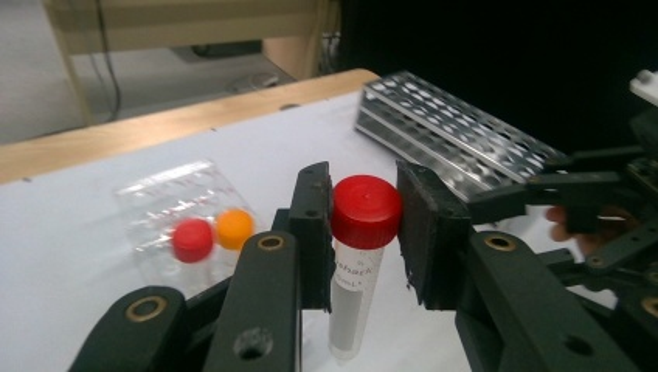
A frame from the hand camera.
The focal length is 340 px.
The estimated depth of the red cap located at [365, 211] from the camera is 101 millimetres.
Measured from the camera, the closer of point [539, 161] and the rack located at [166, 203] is the rack located at [166, 203].
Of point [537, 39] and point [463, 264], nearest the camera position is point [463, 264].
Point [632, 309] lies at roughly 60 millimetres from the camera.
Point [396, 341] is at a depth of 272 millimetres.
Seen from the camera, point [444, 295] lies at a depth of 86 millimetres.
